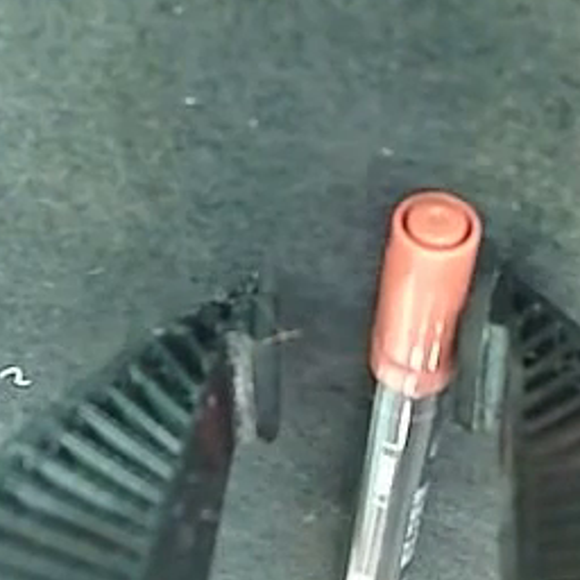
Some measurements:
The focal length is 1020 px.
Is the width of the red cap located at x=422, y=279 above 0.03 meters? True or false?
false

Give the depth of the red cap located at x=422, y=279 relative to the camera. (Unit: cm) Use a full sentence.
Seen from the camera, the red cap located at x=422, y=279 lies at a depth of 11.9 centimeters.

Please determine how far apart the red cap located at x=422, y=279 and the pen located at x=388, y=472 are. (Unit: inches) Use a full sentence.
Going straight from the red cap located at x=422, y=279 to the pen located at x=388, y=472 covers 1.5 inches.

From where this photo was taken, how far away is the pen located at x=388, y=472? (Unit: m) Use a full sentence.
The distance between the lens and the pen located at x=388, y=472 is 0.143 meters.

